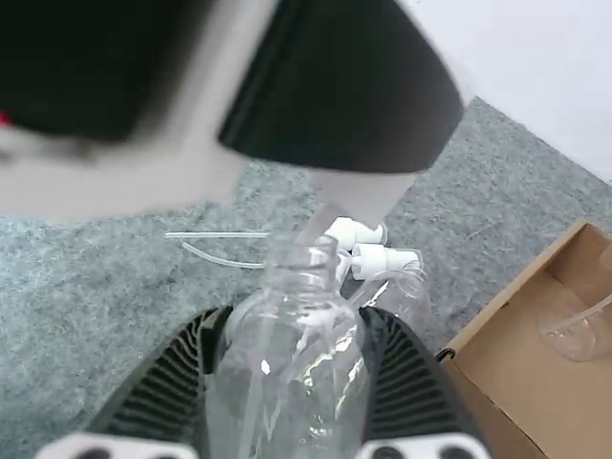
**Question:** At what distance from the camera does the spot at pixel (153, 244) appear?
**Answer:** Somewhere near 0.264 m.

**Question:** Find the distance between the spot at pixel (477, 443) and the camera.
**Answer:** Its depth is about 0.076 m.

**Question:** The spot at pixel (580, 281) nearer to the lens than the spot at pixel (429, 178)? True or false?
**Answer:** true

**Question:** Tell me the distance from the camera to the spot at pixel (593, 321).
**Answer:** Estimated at 0.295 m.

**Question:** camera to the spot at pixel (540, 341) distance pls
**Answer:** The camera is 0.287 m from the spot at pixel (540, 341).

